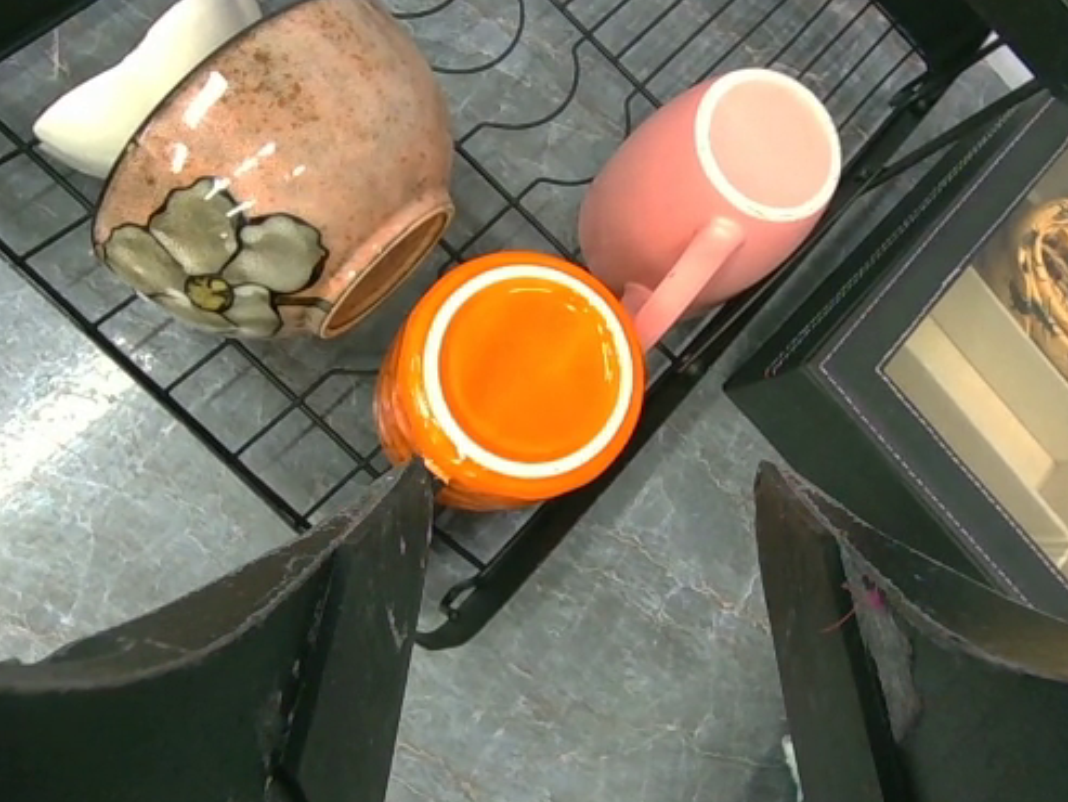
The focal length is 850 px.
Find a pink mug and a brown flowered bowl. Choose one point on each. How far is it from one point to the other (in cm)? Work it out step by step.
Pink mug: pixel (715, 191), depth ≈ 29.0 cm
Brown flowered bowl: pixel (276, 198), depth ≈ 24.2 cm
Gap across the image ≈ 13.3 cm
Depth gap = 29.0 - 24.2 = 4.8 cm
Distance = √(gap across the image² + depth gap²) = √(13.3² + 4.8²) = 14.1 cm
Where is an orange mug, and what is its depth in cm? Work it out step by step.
Location: (512, 376)
Edge pixels: (416, 305), (608, 464)
Apparent size = √((608 - 416)² + (464 - 305)²) = 249 px
Actual size ≈ 8.1 cm
Depth = focal length · actual size / apparent size = 850 · 8.1 / 249 = 27.7 cm
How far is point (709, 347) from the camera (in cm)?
35.5
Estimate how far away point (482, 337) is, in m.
0.274
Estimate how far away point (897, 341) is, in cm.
36.0
